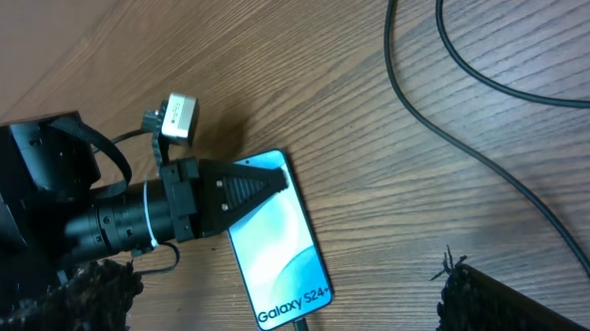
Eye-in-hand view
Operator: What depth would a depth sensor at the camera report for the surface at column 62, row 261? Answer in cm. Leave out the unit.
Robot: 25.6
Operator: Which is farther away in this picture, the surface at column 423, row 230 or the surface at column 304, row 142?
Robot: surface at column 304, row 142
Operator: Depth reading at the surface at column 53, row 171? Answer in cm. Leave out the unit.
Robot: 23.6
